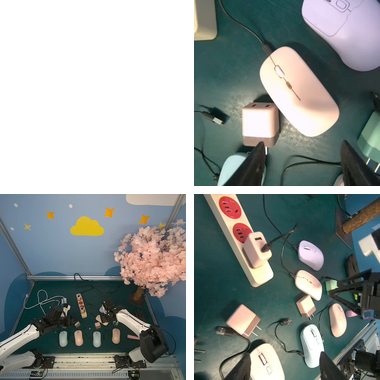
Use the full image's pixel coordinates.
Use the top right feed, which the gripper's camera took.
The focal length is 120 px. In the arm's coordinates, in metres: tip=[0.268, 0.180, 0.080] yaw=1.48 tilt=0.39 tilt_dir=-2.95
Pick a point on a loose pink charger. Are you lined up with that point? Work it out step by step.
Loose pink charger: at (260, 125)
Where the gripper would land: (305, 125)
Offset right in the picture ≈ -0.052 m
Offset up in the picture ≈ -0.002 m
Picture right, in the arm's axes = (cos(yaw), sin(yaw)) = (cos(1.48), sin(1.48)) = (0.091, 0.996)
Picture up, in the arm's axes = (-sin(yaw), cos(yaw)) = (-0.996, 0.091)
Move = offset right × picture right + offset up × picture up = -0.052 × (0.091, 0.996) + (-0.002) × (-0.996, 0.091) = (-0.003, -0.052) m
Target = tip + move = (0.268, 0.180) + (-0.003, -0.052) = (0.265, 0.128) m
Length of the move = √((-0.003)² + (-0.052)²) = 0.052 m
Lined up (within 0.02 m)? 0.052 ≥ 0.02, so no
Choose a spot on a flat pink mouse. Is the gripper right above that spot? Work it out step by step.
Flat pink mouse: at (299, 91)
Where the gripper would land: (305, 125)
Offset right in the picture ≈ -0.006 m
Offset up in the picture ≈ 0.037 m
Picture right, in the arm's axes = (cos(yaw), sin(yaw)) = (cos(1.48), sin(1.48)) = (0.091, 0.996)
Picture up, in the arm's axes = (-sin(yaw), cos(yaw)) = (-0.996, 0.091)
Move = offset right × picture right + offset up × picture up = -0.006 × (0.091, 0.996) + 0.037 × (-0.996, 0.091) = (-0.037, -0.003) m
Target = tip + move = (0.268, 0.180) + (-0.037, -0.003) = (0.231, 0.177) m
Length of the move = √((-0.037)² + (-0.003)²) = 0.037 m
Lined up (within 0.02 m)? 0.037 ≥ 0.02, so no
